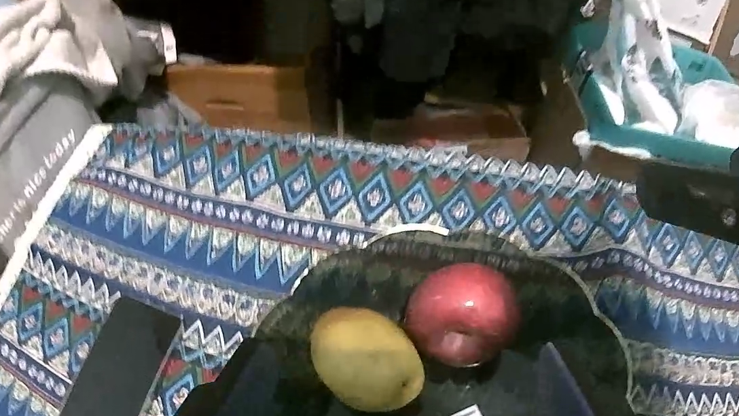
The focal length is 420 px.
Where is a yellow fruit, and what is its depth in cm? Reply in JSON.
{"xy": [366, 360], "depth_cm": 23.4}
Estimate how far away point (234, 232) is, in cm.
34.5
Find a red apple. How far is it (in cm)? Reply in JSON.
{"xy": [460, 320], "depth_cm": 25.4}
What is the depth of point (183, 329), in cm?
29.6
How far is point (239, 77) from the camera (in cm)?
74.2
